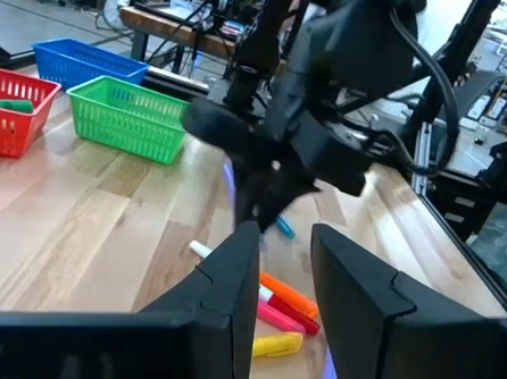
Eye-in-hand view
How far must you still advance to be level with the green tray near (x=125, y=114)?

35.1 centimetres

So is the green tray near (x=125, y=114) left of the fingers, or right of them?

left

